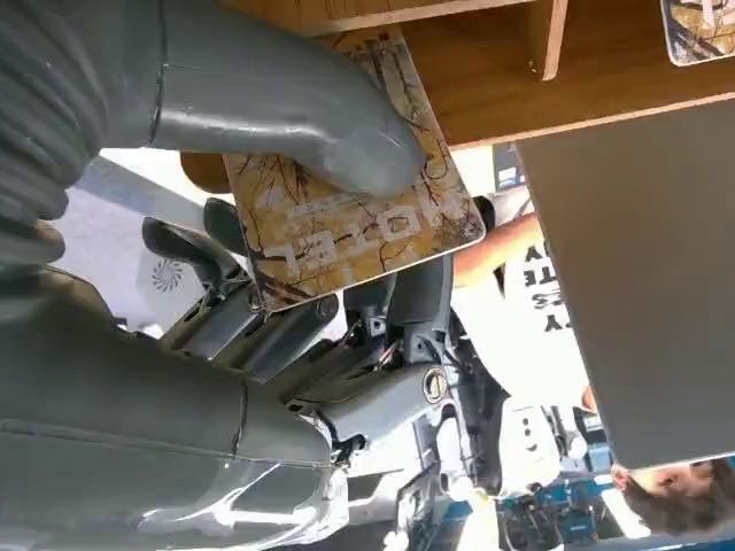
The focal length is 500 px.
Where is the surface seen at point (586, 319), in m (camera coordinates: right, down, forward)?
(0.107, 0.022, 0.235)

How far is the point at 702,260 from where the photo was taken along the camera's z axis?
0.226 metres

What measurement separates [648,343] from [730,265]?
0.179 feet

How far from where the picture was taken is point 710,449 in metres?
0.200

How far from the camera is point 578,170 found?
26.4 cm

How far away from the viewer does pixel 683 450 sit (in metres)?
0.204

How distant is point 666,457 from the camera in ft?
0.674

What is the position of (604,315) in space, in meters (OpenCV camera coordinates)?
(0.116, 0.019, 0.233)

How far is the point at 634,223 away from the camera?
24.3cm

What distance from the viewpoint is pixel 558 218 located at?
0.847 feet

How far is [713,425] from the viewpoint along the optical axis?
203 mm

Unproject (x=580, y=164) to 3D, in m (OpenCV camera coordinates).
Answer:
(0.117, -0.061, 0.265)

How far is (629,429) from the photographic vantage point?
21.3 cm

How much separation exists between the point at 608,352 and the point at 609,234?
0.202 ft
